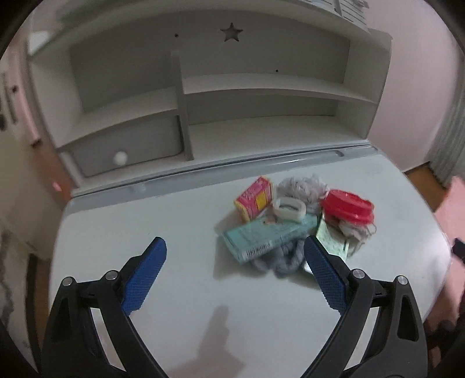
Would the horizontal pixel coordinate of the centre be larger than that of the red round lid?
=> No
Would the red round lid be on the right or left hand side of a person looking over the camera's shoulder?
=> Right
